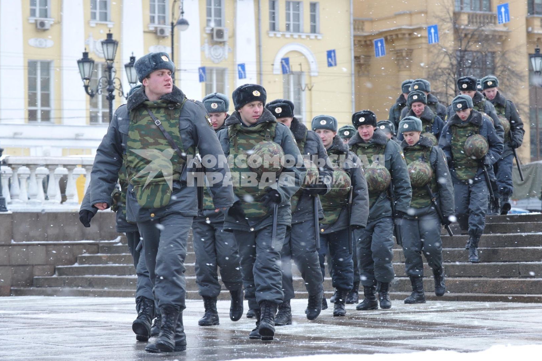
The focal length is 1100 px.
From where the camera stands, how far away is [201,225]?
33.0 ft

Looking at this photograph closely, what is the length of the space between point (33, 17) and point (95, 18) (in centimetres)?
247

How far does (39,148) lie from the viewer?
40068mm

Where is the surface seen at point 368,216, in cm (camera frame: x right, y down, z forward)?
(95, 35, 1078)

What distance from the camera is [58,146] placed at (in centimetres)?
4051

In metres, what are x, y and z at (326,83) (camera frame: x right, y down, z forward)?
(2.40, -4.17, 47.57)

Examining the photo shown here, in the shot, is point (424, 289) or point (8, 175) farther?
point (8, 175)

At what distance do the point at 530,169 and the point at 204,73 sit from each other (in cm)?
1298

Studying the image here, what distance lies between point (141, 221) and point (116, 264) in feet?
31.6

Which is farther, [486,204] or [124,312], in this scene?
[486,204]

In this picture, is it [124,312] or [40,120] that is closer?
[124,312]

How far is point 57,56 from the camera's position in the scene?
41.0 meters

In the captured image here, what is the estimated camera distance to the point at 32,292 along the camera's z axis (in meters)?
16.5

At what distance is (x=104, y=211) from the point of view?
18.4m

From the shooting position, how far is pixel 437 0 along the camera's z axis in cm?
5182

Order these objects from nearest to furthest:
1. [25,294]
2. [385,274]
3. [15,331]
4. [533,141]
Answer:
[15,331] → [385,274] → [25,294] → [533,141]

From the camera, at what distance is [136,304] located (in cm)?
809

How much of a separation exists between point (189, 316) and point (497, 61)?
4178 cm

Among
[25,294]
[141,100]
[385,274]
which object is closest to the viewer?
[141,100]

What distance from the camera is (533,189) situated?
41.6 m

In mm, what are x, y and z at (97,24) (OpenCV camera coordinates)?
(-6576, -5895, 41679)

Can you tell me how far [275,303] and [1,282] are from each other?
9.54 m

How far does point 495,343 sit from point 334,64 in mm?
40007
